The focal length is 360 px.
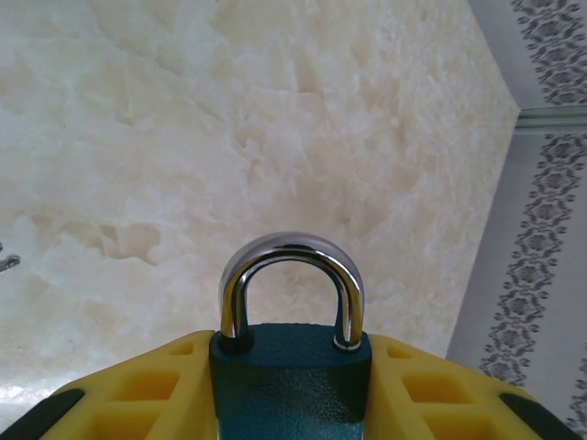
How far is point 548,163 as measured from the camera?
0.669m

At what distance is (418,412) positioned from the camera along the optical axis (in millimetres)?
59

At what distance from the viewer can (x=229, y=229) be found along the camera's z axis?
0.940 ft

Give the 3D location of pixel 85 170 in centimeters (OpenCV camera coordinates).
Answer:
(-12.0, -3.1, 21.2)

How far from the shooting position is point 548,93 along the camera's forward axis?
63.6cm

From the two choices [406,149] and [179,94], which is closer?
[179,94]

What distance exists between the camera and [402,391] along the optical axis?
0.214 ft

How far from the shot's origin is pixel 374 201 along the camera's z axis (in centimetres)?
41.0

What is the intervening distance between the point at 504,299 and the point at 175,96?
2.175 feet

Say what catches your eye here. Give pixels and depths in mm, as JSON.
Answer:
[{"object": "padlock", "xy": [291, 380], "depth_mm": 78}]

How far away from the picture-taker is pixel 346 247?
38.9cm

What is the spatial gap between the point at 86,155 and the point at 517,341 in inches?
27.70

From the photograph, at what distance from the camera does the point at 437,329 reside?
0.584 m

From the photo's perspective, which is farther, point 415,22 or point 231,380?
point 415,22

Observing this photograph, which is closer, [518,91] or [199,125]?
[199,125]

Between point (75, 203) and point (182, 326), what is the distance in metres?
0.118

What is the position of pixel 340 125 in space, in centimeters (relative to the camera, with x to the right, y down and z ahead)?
(5.2, -9.6, 35.2)

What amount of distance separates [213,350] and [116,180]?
0.586 ft
